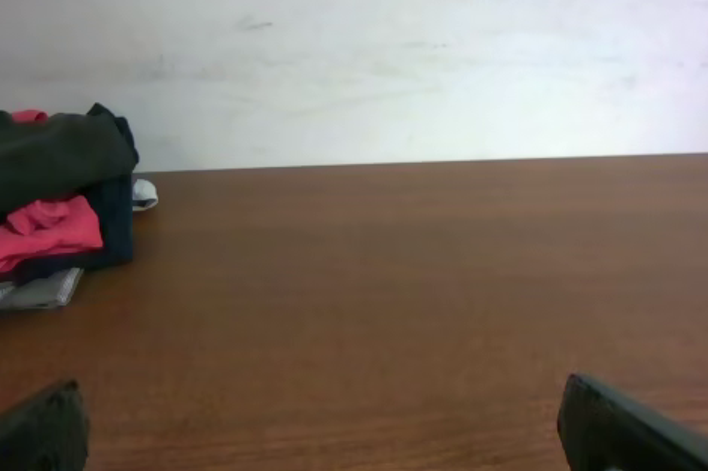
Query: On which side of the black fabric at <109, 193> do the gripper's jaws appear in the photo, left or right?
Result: right
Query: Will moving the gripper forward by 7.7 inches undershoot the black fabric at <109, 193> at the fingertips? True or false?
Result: true
